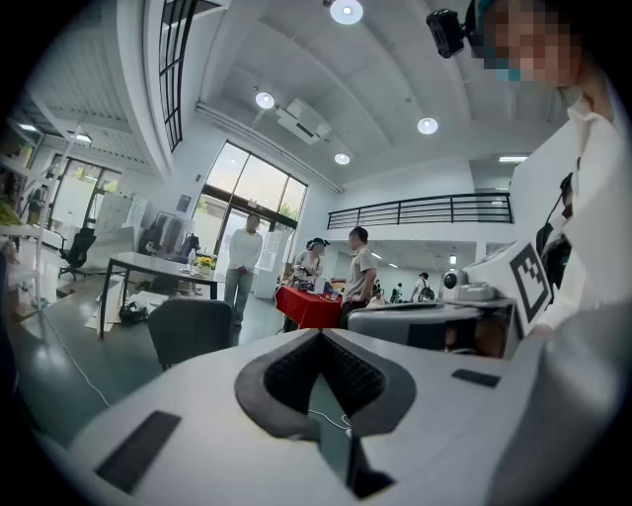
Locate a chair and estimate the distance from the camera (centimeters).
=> (x=194, y=332), 53 cm
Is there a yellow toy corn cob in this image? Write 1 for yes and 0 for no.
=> 0
